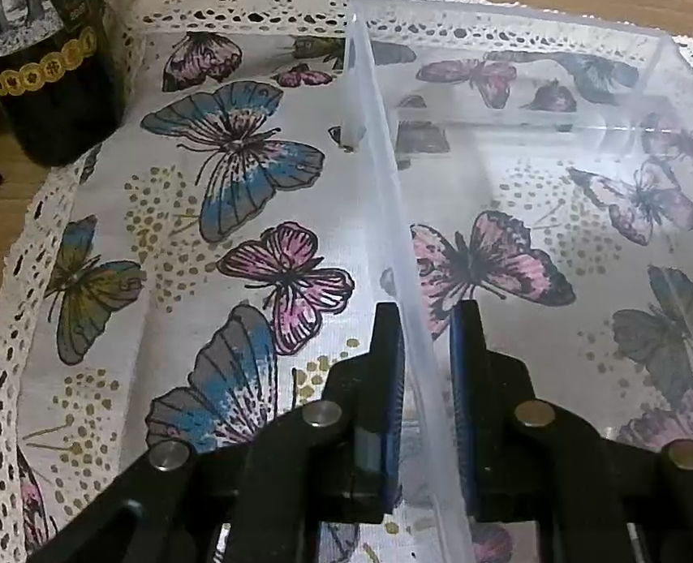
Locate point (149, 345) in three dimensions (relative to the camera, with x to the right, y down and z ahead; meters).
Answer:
(-0.069, 0.024, 0.164)

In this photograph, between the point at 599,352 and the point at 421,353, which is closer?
the point at 421,353

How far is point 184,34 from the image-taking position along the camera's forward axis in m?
0.242

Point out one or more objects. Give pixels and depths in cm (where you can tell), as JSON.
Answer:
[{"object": "clear bin", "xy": [591, 122]}, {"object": "cloth", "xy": [234, 187], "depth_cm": 20.3}]

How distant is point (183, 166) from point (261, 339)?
90 mm

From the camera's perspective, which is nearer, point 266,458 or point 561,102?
point 266,458

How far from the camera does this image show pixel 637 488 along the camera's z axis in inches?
2.51

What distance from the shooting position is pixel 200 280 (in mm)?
179

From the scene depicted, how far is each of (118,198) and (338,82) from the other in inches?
4.91

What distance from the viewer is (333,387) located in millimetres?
91

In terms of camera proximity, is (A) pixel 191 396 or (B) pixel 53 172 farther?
(B) pixel 53 172

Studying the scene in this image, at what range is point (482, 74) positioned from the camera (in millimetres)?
195

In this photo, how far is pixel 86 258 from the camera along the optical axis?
18.2 centimetres

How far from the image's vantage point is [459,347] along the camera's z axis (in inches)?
3.94

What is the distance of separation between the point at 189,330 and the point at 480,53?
0.159m

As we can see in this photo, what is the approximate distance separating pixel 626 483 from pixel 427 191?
0.517ft

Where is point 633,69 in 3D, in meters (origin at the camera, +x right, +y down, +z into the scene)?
(0.133, -0.096, 0.188)

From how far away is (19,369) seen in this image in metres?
0.155
